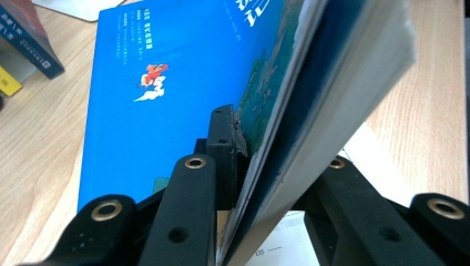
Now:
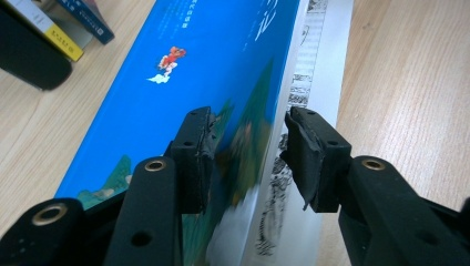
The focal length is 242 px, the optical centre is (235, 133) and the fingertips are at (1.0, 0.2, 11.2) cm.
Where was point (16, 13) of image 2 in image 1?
out of view
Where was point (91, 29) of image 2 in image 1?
[34, 61]
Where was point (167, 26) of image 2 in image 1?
[127, 51]
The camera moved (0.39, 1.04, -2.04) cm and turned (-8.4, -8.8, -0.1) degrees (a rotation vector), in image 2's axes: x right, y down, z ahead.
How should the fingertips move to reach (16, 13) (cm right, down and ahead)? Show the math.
Match in image 1: out of view, so can't triangulate
Depth ~ 20.3 cm
Right of the camera = (x - centre x) * depth / focal length = (16 - 235) * 20.3 / 242 = -18.4 cm
Down from the camera = (y - centre y) * depth / focal length = (13 - 133) * 20.3 / 242 = -10.1 cm
From the fingertips = (right, down, depth) - fingertips = (-18.4, -10.1, 20.3) - (1.0, 0.2, 11.2) = (-19.4, -10.3, 9.1) cm
Between the fingers? no
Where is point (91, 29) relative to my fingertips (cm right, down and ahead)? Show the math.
Match in image 1: (34, 61)
Lens distortion: small
Without the rotation = (34, 61) rotated by (8.4, 8.8, 0.1) degrees = (82, 30)
Shift in x = 82 - 91 = -9 px, too small to triangulate
Depth ~ 23.9 cm
Right of the camera ~ -14.4 cm
Down from the camera ~ -10.4 cm
From the fingertips = (right, down, depth) - fingertips = (-14.4, -10.4, 23.9) - (1.0, 0.2, 11.2) = (-15.4, -10.6, 12.7) cm
Between the fingers? no
